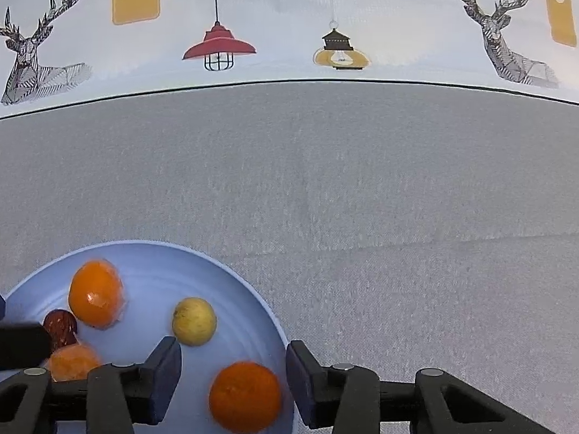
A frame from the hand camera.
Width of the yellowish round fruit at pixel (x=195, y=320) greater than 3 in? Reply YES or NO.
NO

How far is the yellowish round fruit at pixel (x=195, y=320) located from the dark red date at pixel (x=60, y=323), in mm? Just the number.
86

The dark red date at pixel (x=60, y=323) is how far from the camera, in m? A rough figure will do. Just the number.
0.23

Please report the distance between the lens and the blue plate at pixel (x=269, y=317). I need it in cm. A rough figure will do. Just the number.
21

